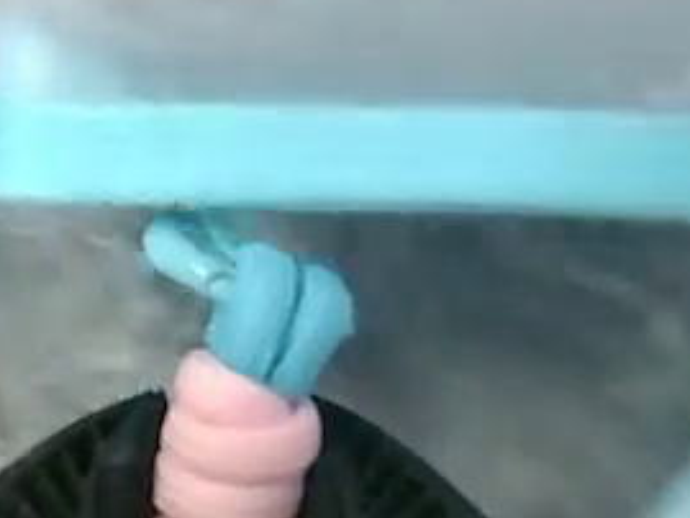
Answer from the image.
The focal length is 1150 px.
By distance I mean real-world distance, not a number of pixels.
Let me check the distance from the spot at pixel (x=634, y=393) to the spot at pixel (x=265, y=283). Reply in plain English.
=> 54 mm or so.
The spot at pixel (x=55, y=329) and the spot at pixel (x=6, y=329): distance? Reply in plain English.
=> Roughly 6 mm.
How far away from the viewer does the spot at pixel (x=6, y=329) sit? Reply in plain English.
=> It's roughly 140 mm from the lens.
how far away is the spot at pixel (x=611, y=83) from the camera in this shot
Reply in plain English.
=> I'd say 136 mm.
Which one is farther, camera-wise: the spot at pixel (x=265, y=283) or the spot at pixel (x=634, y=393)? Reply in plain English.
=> The spot at pixel (x=634, y=393) is farther.
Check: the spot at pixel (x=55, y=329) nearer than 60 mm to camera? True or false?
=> false
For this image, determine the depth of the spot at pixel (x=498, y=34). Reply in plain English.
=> The spot at pixel (x=498, y=34) sits about 133 mm away.
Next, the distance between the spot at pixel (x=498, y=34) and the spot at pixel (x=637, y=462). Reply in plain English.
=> 57 mm or so.
